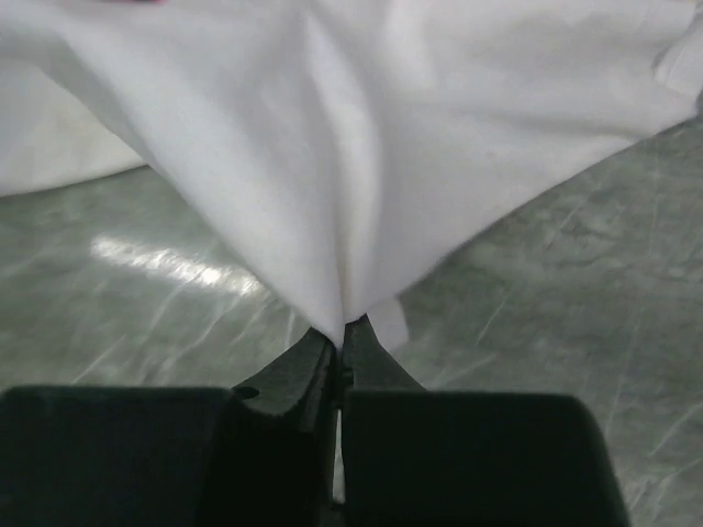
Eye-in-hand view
(1) How far off is the point at (604, 59) from whoever took this picture? Reply in plain English.
Solution: The camera depth at the point at (604, 59) is 23.0 centimetres.
(2) I'm trying to figure out if the point at (59, 295) or the point at (297, 169) is closer to the camera. Which? Reply in plain English.
Solution: For the point at (59, 295) versus the point at (297, 169), closer to the camera is the point at (297, 169).
(3) How far would I have to move to get from the point at (254, 36) to the point at (10, 149) in a straight line? Reply in plain English.
Solution: As the crow flies, the point at (254, 36) to the point at (10, 149) is 15.1 centimetres.
